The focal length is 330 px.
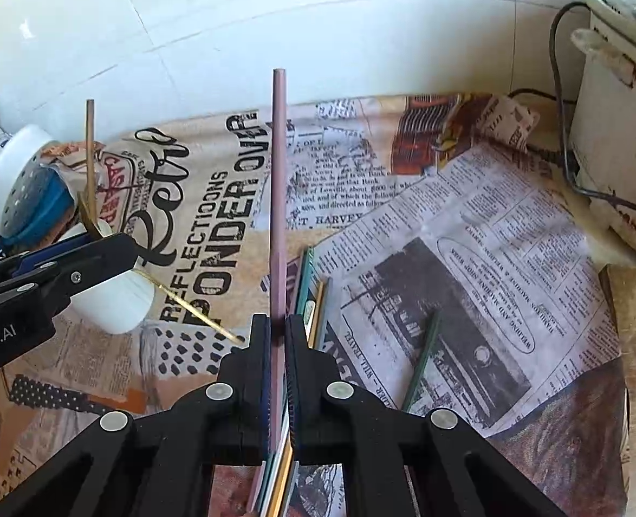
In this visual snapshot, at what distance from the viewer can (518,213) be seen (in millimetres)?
297

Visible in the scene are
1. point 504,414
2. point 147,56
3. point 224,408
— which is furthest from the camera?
point 147,56

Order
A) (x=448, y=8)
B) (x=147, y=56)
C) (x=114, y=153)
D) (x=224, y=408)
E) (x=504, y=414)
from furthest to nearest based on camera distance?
(x=114, y=153)
(x=147, y=56)
(x=448, y=8)
(x=504, y=414)
(x=224, y=408)

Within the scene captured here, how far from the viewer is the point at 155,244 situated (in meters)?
0.361

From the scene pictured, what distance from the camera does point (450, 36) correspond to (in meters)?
0.295

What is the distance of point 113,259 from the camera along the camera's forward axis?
0.130m

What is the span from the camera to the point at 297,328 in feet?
0.359

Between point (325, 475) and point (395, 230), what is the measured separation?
221 mm

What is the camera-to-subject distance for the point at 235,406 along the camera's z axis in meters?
0.074

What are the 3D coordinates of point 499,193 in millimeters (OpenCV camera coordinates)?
(196, -65, 315)

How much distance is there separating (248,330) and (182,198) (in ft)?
0.707

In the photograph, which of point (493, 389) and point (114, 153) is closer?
point (493, 389)

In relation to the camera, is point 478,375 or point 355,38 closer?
point 478,375

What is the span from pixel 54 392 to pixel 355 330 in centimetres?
33.2

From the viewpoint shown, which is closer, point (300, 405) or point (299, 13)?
point (300, 405)

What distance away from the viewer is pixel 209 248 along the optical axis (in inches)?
13.50

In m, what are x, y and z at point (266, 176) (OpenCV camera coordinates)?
(-0.061, -0.099, 0.390)

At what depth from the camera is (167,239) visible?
36.3 centimetres

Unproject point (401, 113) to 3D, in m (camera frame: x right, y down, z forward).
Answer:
(0.104, -0.169, 0.363)

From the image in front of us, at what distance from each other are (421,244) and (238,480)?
252mm

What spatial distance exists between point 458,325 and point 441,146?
0.223m

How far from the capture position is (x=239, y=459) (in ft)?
0.220

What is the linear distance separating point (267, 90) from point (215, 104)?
0.249 feet
